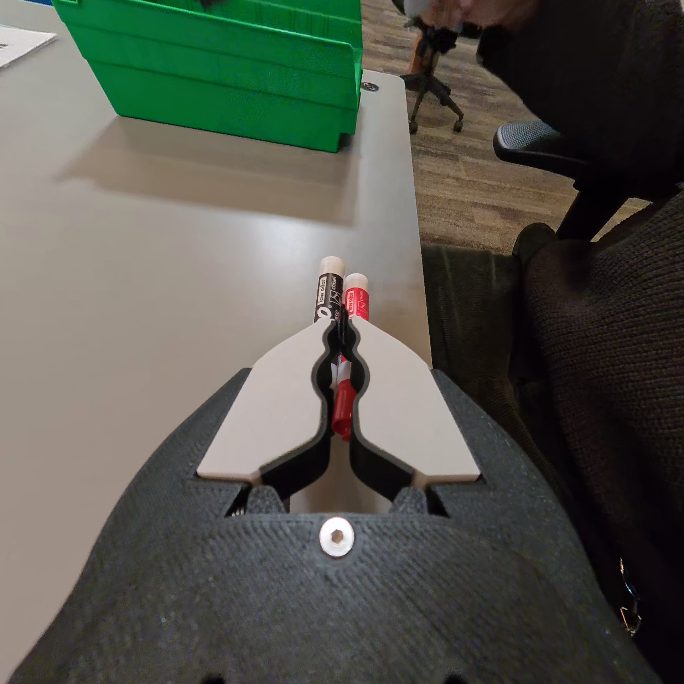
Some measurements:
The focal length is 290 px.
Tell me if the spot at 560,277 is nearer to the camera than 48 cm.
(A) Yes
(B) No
A
